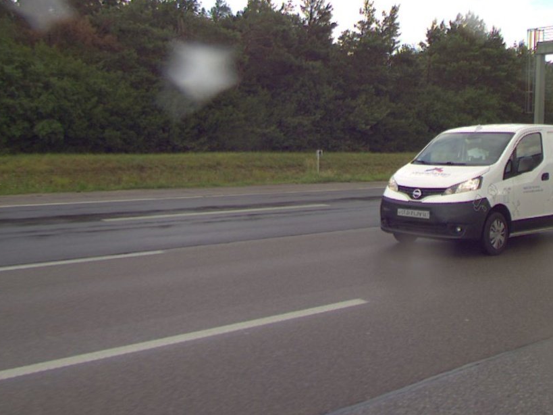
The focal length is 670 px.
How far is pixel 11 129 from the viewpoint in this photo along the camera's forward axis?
85.8 feet

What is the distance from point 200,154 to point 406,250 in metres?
22.7

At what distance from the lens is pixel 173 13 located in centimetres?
5134

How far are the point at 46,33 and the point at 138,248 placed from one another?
2524 cm

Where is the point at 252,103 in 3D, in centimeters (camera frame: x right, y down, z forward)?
(-126, -542, 3595)

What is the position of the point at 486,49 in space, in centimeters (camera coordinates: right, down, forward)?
(1598, -1152, 5012)

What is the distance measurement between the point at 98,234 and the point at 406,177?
4939 millimetres

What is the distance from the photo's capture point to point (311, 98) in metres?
38.9

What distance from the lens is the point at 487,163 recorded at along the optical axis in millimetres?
9606

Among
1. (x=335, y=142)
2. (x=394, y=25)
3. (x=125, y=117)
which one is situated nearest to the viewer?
(x=125, y=117)

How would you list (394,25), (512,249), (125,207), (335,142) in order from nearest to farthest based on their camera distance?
(512,249), (125,207), (335,142), (394,25)

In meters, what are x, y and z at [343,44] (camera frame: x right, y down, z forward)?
(4.15, -9.72, 40.92)

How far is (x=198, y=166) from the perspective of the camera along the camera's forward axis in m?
28.2

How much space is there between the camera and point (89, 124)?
29.2 metres

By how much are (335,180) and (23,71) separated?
13923 mm

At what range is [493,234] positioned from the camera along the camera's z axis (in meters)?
9.17

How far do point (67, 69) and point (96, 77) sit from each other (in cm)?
164

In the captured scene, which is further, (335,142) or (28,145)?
(335,142)

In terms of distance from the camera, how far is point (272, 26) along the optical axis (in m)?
37.5

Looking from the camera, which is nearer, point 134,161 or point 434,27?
point 134,161

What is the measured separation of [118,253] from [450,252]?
4.52 metres

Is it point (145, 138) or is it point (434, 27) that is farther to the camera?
point (434, 27)

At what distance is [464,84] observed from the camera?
52.4m
